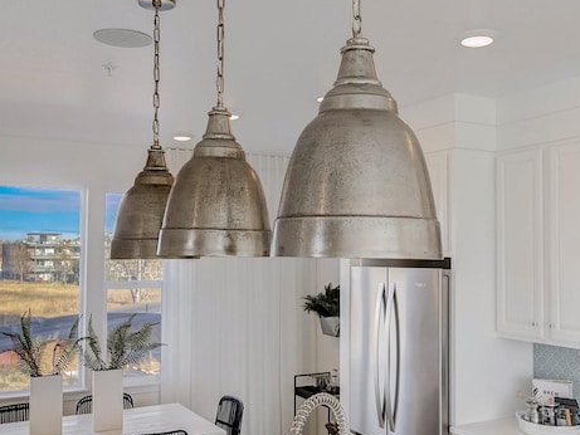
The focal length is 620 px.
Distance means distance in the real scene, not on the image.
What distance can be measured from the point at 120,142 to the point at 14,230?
1031 millimetres

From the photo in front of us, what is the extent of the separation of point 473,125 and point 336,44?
1.19 metres

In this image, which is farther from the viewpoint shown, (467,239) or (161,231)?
(467,239)

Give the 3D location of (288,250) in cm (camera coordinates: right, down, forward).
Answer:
(0, 5, 95)

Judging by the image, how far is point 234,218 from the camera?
1457 mm

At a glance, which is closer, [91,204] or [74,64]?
[74,64]

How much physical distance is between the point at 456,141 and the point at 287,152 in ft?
7.31

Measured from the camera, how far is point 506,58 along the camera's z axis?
269 centimetres

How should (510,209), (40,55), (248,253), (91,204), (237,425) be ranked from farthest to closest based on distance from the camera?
(91,204)
(237,425)
(510,209)
(40,55)
(248,253)

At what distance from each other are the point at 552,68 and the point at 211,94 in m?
1.73

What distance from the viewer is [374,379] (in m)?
3.65

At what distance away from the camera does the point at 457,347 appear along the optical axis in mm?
3289

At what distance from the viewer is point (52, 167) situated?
4.81 m

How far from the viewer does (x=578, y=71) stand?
9.39 feet

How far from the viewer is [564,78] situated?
299 cm

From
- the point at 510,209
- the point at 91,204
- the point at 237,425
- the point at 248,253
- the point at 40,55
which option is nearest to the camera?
the point at 248,253

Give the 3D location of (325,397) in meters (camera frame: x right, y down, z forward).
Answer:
(0.11, 0.56, 1.90)

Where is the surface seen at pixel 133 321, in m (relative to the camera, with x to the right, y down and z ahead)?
(-1.25, 0.84, 5.04)

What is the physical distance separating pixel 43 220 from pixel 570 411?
3.93m

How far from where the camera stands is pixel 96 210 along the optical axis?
16.2 ft

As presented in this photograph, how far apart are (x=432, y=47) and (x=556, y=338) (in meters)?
1.58

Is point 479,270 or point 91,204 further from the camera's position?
point 91,204

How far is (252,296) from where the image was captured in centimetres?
529
